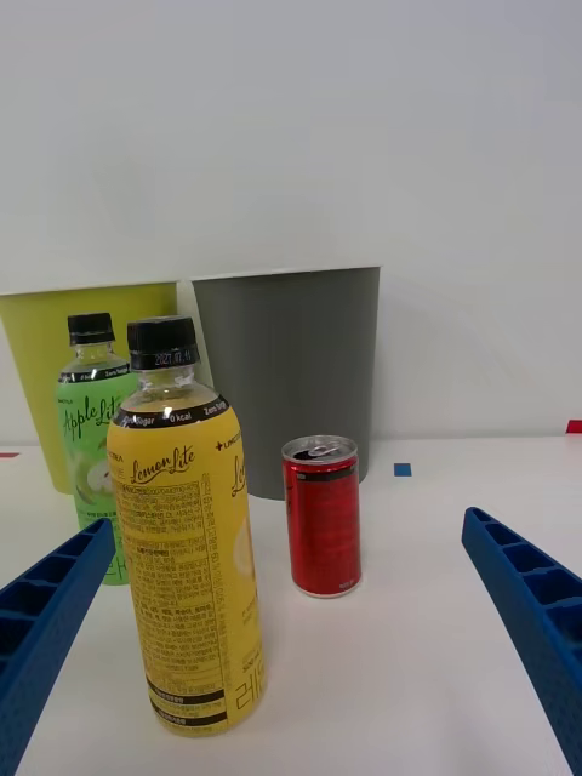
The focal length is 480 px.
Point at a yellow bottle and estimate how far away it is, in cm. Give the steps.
Position in the image: (186, 538)
Endpoints: (123, 533), (249, 520)
Size in the image = sqrt((249 - 123)**2 + (533 - 520)**2) = 127 px
True size ~ 5.9 cm
Distance = focal length * true size / size in the image = 480 * 5.9 / 127 = 22.3 cm
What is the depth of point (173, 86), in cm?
56.2
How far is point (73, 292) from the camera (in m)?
0.463
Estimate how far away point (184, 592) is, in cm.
21.5
